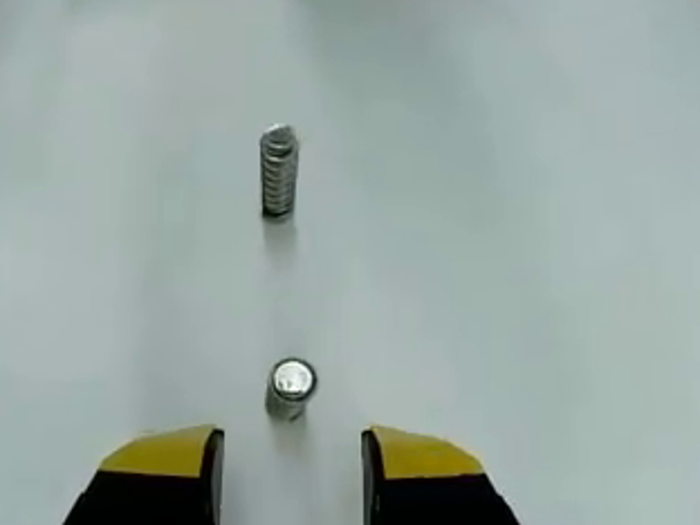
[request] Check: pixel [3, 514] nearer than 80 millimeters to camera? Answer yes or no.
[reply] no
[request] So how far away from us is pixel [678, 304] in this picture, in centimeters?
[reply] 24.8
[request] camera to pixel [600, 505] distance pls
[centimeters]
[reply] 19.2
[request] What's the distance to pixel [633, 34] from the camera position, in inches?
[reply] 14.7
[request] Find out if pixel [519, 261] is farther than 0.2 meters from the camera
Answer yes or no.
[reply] yes
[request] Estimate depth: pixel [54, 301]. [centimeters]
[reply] 19.0
